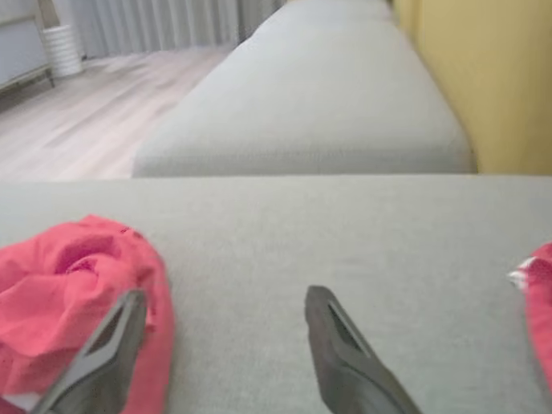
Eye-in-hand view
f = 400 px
**how far between the surface at (352,298) and the surface at (497,359)
(Unit: cm)**
Around 9 centimetres.

**Is the surface at (93,24) nearer the camera than the surface at (544,283) is?**
Nope.

**What's nearer the camera in this picture, the surface at (352,298) or the surface at (196,70)?**
I'd say the surface at (352,298).

**For this image, determine the depth of the surface at (497,359). (Unit: cm)**
23 centimetres from the camera.

**From the camera's point of view, which is nearer: the surface at (94,115) or the surface at (107,75)?**
The surface at (94,115) is nearer the lens.

**Any idea how far the surface at (94,115) is from the surface at (544,283) (cm)?**
Estimated: 232 centimetres.

**Not the pixel distance, the real one: how far is the surface at (107,75) from the surface at (93,24) (cm)?**
Somewhere around 106 centimetres.

